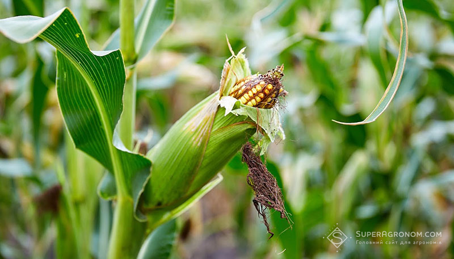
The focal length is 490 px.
What's the grasp width for the corn husk near <204, 142>, in centimeters? No need to be exact. Just the number.
=> 6
farther from camera: the brown dried silk tassel near <263, 187> or the green husk leaf near <183, 207>?
=> green husk leaf
Need depth of the corn husk near <204, 142> from the camera. (Unit: centimeters) No need to be exact. Just the number.
=> 49
In three-dimensional space, how far apart are the green husk leaf near <183, 207> and the corn husk near <204, 142>, in centimeters? No need to be exact. Just the number.
=> 11
